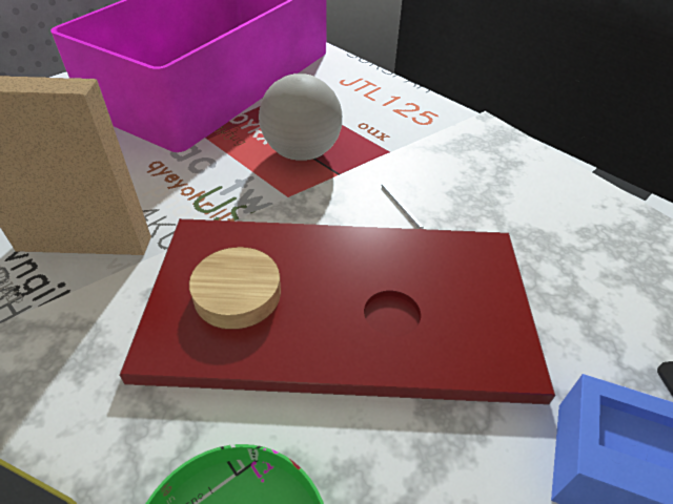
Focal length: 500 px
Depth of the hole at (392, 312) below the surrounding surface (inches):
0.2
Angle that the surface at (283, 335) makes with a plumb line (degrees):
90
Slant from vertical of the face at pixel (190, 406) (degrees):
90
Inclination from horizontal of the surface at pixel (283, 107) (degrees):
49
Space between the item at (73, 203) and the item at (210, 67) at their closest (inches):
3.6
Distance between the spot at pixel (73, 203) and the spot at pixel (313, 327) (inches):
5.8
